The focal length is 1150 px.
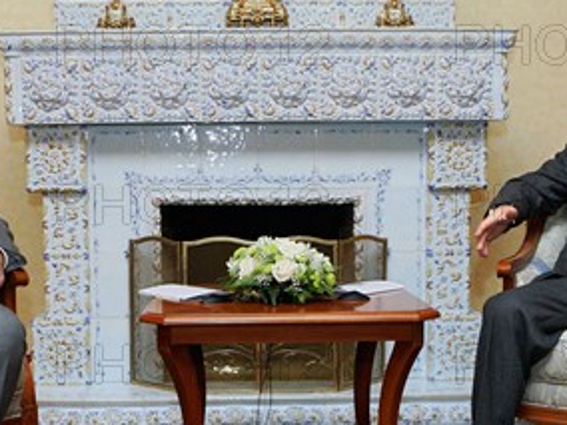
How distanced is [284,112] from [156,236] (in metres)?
0.68

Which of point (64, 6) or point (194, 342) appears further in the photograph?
point (64, 6)

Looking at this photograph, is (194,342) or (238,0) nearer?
(194,342)

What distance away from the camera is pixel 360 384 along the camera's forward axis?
136 inches

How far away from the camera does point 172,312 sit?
2.89m

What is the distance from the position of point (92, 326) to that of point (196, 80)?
103 cm

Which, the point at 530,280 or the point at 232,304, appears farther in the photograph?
the point at 530,280

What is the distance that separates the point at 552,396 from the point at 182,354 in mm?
1064

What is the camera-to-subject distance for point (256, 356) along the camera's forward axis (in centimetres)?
434

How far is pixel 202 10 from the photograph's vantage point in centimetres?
454

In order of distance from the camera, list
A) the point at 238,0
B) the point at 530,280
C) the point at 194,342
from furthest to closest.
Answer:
the point at 238,0 > the point at 530,280 > the point at 194,342

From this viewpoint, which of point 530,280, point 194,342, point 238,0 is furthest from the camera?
point 238,0

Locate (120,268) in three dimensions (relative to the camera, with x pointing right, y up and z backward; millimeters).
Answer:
(-628, -216, -4405)

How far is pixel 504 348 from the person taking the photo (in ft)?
10.5

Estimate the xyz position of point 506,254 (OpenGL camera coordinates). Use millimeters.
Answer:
(983, -186, -5096)

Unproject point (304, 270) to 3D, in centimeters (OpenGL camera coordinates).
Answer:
(6, -15, -304)

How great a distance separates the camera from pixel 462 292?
4.48 metres

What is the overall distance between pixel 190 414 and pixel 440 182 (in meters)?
1.82

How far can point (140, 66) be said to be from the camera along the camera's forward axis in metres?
4.22

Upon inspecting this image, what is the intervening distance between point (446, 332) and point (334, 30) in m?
1.24

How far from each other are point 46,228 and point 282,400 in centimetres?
111

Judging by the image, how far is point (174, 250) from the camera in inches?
170

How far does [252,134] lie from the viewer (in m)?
4.43
